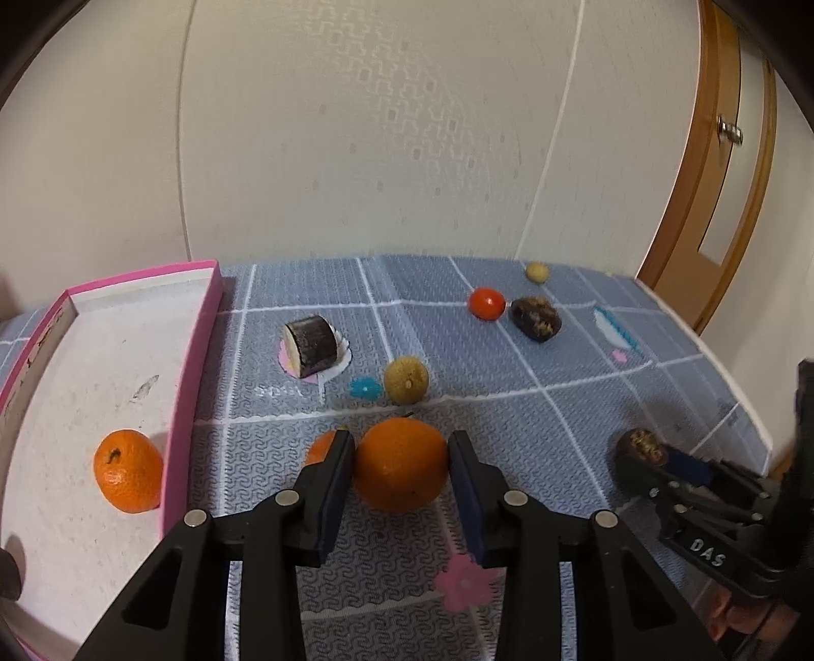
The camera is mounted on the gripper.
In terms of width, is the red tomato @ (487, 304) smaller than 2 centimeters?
No
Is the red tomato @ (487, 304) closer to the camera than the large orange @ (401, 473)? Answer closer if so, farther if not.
farther
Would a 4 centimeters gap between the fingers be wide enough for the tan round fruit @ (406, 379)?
Yes
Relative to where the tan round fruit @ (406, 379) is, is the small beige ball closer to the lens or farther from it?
farther
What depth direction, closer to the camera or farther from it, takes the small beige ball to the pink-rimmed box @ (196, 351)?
closer
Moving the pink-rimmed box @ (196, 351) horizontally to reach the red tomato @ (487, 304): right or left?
right
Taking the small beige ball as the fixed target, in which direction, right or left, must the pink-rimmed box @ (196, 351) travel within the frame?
right
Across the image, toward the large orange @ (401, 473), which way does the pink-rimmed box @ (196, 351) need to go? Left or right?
right
